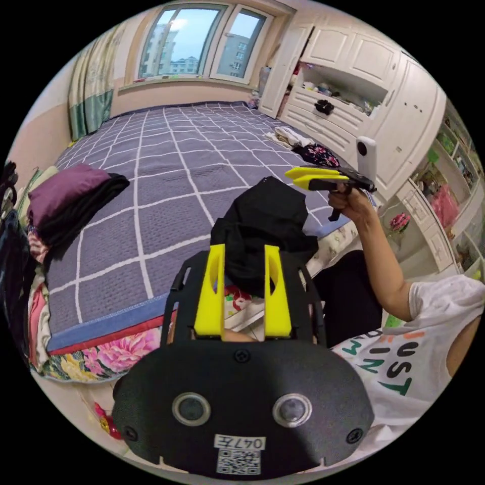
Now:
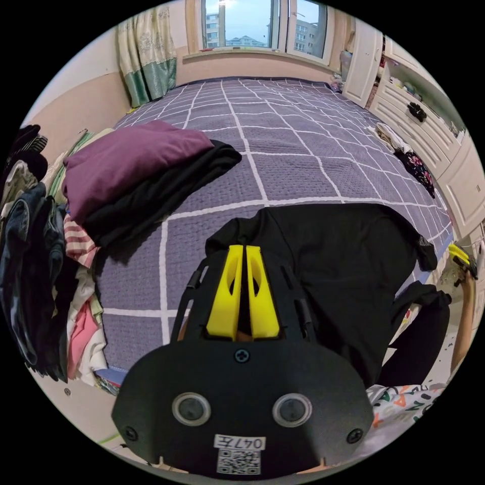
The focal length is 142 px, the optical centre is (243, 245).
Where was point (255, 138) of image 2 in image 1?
[146, 166]
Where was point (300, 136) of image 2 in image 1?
[183, 156]
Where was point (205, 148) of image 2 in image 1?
[105, 180]
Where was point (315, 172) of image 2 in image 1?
[181, 180]
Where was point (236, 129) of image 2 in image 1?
[135, 161]
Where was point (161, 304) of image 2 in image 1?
[76, 276]
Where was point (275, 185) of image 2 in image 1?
[146, 196]
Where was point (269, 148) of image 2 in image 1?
[151, 171]
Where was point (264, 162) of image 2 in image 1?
[145, 182]
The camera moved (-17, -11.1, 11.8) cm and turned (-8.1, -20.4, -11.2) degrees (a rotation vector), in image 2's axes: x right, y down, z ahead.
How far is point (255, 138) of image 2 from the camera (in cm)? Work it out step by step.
In image 1: (146, 166)
Lens distortion: too large to triangulate
Depth by eye ≈ 31.4 cm
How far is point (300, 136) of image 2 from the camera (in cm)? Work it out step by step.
In image 1: (183, 156)
Lens distortion: too large to triangulate
Depth by eye ≈ 34.5 cm
